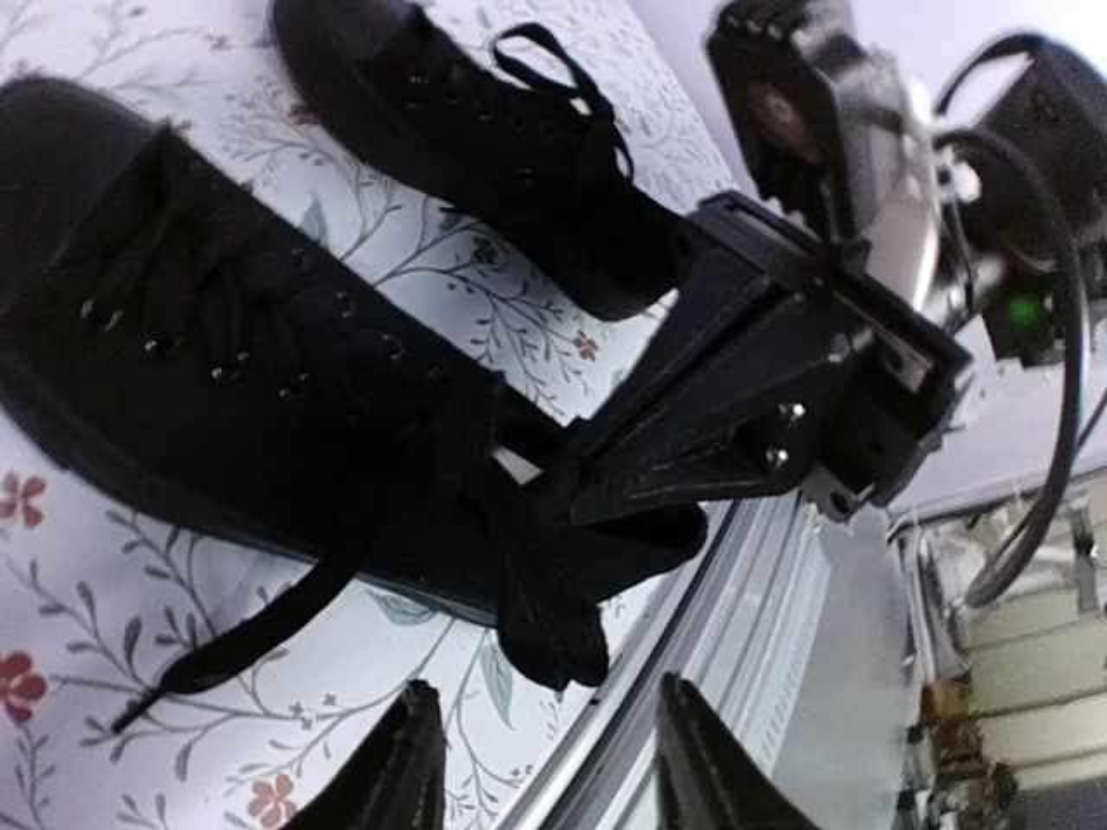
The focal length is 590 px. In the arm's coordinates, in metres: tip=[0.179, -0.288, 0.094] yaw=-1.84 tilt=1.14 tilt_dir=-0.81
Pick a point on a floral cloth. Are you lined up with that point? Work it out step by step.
Floral cloth: at (109, 588)
Spot straight below the gripper: (313, 680)
Error right in the picture ≈ -0.062 m
Error up in the picture ≈ 0.015 m
Picture right, in the arm's axes = (cos(yaw), sin(yaw)) = (cos(-1.84), sin(-1.84)) = (-0.266, -0.964)
Picture up, in the arm's axes = (-sin(yaw), cos(yaw)) = (0.964, -0.266)
Move = error right × picture right + error up × picture up = -0.062 × (-0.266, -0.964) + 0.015 × (0.964, -0.266) = (0.031, 0.056) m
Target = tip + move = (0.179, -0.288) + (0.031, 0.056) = (0.210, -0.232) m
Distance to move = √(0.031² + 0.056²) = 0.064 m
Lined up (within 0.02 m)? 0.064 ≥ 0.02, so no
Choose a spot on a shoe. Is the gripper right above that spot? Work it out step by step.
Shoe: at (505, 151)
Spot straight below the gripper: (313, 680)
Error right in the picture ≈ 0.027 m
Error up in the picture ≈ 0.203 m
Picture right, in the arm's axes = (cos(yaw), sin(yaw)) = (cos(-1.84), sin(-1.84)) = (-0.266, -0.964)
Picture up, in the arm's axes = (-sin(yaw), cos(yaw)) = (0.964, -0.266)
Move = error right × picture right + error up × picture up = 0.027 × (-0.266, -0.964) + 0.203 × (0.964, -0.266) = (0.189, -0.080) m
Target = tip + move = (0.179, -0.288) + (0.189, -0.080) = (0.368, -0.368) m
Distance to move = √(0.189² + (-0.080)²) = 0.205 m
Lined up (within 0.02 m)? 0.205 ≥ 0.02, so no
